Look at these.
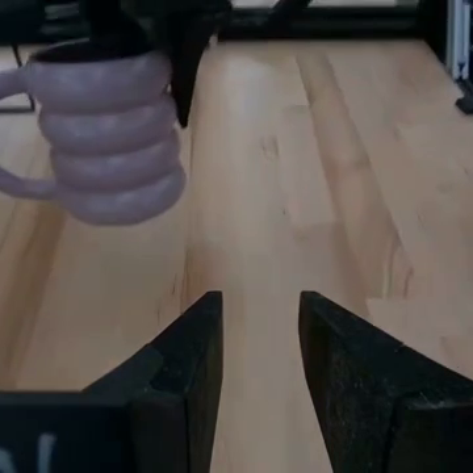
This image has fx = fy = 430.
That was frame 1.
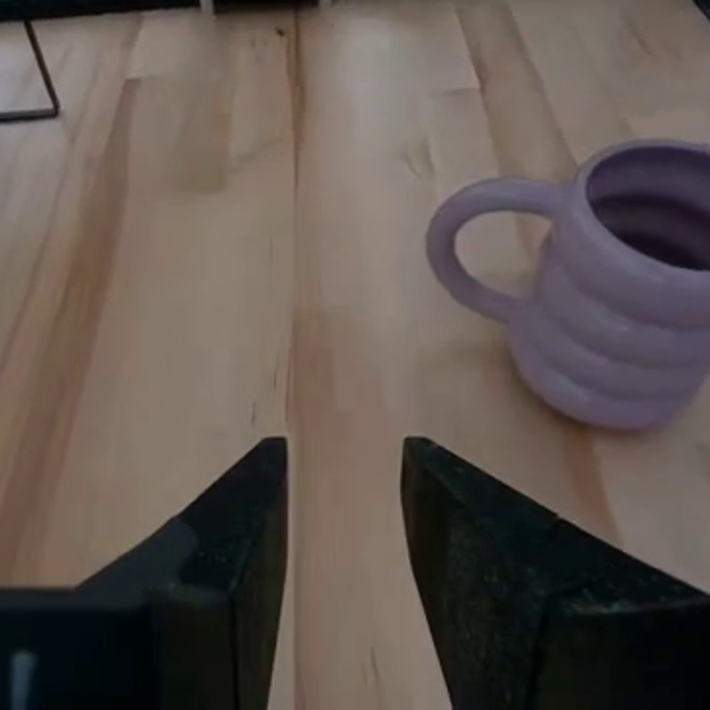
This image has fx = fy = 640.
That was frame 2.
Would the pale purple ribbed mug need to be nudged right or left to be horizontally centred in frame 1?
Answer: Right.
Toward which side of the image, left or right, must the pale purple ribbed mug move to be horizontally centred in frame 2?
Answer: Left.
